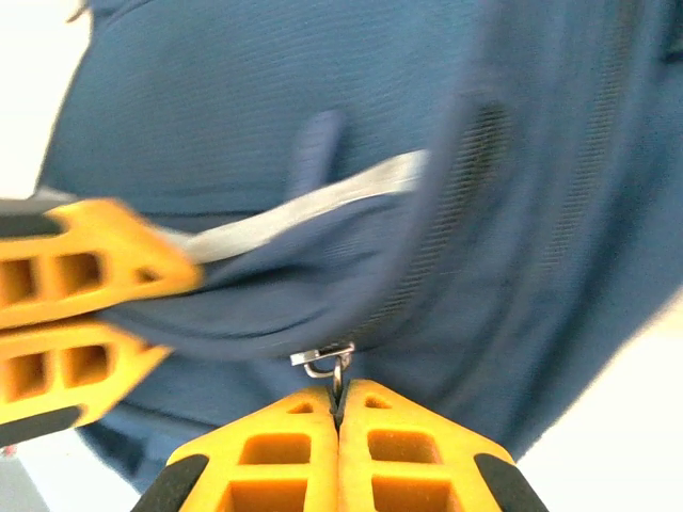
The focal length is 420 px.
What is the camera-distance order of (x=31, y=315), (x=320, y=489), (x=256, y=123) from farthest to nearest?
(x=256, y=123), (x=31, y=315), (x=320, y=489)

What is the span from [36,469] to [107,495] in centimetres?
9.7

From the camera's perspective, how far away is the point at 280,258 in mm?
112

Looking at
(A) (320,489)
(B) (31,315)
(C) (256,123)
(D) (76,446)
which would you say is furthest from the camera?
(D) (76,446)

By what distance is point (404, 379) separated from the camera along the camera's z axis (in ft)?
0.353

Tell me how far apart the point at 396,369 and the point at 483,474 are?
0.050m

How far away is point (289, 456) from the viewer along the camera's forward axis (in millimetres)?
73

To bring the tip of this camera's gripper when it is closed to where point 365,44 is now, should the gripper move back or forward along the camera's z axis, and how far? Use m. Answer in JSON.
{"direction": "forward", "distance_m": 0.028}

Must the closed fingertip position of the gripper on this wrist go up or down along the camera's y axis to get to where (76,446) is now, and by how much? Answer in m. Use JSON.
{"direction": "down", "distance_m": 0.117}

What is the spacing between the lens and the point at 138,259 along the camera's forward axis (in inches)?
4.09

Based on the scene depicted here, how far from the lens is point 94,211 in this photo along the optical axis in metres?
0.098

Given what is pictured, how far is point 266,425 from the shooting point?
72 millimetres

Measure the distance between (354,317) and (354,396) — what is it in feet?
0.056

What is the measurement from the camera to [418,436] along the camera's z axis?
0.233 ft

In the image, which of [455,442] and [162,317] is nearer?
[455,442]

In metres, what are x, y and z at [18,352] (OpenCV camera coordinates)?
(-0.066, 0.020, 0.084)

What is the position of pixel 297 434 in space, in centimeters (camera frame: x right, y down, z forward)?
(-0.8, 3.1, 7.1)

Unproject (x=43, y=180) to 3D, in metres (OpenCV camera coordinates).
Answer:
(-0.159, -0.039, 0.219)

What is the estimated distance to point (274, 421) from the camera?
73mm

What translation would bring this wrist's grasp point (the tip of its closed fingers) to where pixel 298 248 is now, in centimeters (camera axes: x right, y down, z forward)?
(-1.3, -3.7, 1.6)

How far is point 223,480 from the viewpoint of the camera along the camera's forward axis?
0.188 feet

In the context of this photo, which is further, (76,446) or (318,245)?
(76,446)

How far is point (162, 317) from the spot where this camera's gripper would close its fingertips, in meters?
0.050

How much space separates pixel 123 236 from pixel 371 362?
69 millimetres

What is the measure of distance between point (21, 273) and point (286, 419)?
0.225 ft

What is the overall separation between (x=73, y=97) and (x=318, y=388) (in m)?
0.207

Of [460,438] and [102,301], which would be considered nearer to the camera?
[460,438]
